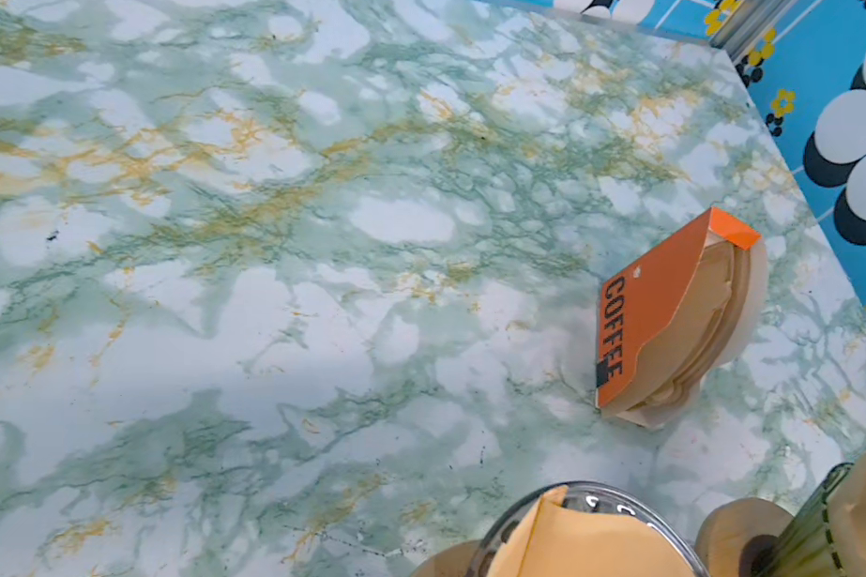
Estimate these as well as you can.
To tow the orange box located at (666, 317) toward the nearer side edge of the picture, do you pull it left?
no
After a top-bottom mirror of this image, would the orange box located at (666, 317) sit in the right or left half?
right
